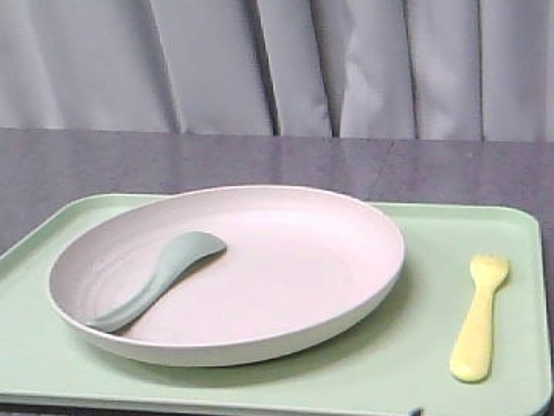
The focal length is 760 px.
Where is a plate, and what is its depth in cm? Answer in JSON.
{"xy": [311, 260], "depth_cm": 54.7}
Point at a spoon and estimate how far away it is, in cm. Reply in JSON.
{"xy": [190, 247], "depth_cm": 53.5}
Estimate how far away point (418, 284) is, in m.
0.516
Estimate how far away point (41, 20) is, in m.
0.797
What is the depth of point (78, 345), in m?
0.459
